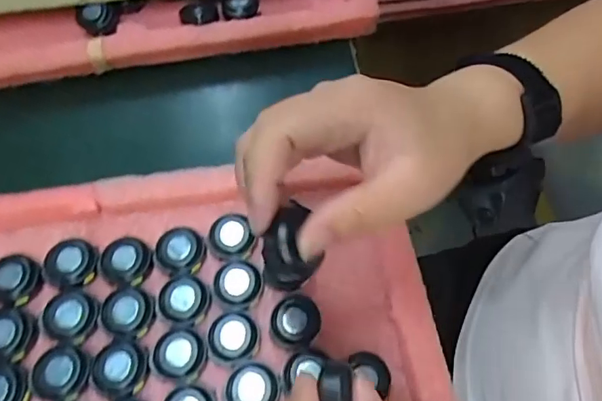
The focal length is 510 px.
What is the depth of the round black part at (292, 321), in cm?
29.7
